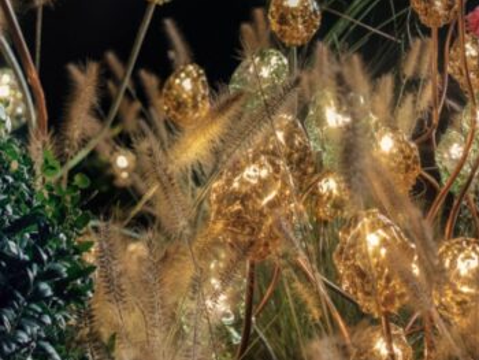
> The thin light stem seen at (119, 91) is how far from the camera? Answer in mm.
1434 mm
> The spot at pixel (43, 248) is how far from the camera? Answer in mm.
1232 mm
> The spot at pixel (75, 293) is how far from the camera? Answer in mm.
1248 mm
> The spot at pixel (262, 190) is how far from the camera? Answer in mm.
1194 mm
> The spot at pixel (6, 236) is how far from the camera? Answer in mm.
1200 mm
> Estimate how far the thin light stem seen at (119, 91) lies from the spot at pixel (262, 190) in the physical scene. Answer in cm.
29.8 cm
